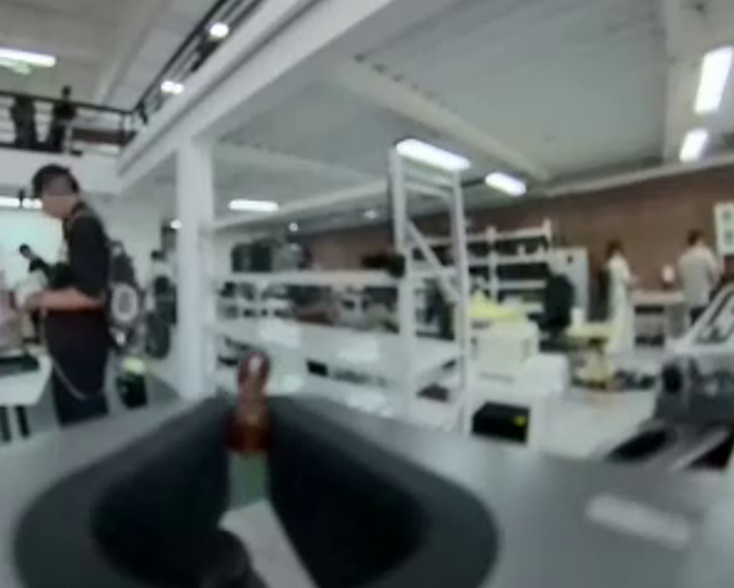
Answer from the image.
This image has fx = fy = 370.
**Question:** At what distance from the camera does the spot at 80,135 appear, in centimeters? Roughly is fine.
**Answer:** 382 centimeters

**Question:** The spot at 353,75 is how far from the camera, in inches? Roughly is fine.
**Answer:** 90 inches

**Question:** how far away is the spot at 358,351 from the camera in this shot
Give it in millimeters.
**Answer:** 2112 millimeters

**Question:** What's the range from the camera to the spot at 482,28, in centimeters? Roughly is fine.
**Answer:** 206 centimeters

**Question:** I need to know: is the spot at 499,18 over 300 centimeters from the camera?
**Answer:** no

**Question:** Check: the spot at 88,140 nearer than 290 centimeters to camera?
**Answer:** no

